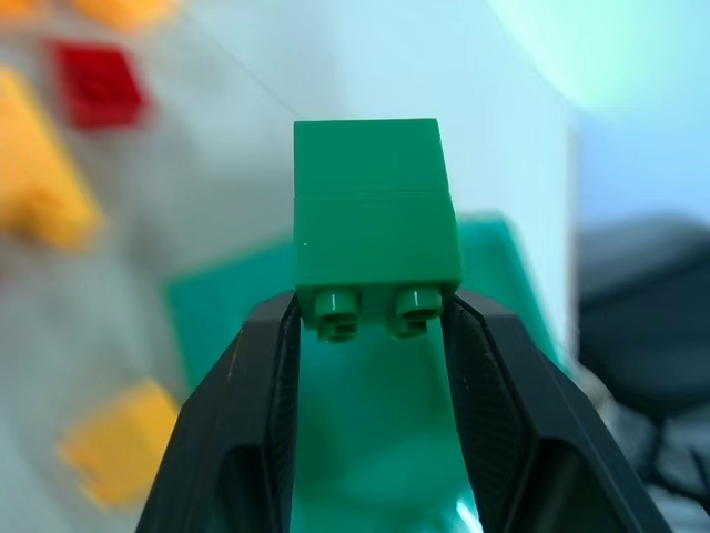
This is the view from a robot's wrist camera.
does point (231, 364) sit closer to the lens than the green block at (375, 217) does Yes
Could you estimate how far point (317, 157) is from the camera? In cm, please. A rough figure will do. Approx. 10 centimetres
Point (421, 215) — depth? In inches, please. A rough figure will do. Approx. 4 inches
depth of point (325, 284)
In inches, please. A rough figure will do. Approx. 3 inches
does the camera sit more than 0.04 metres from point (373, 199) Yes
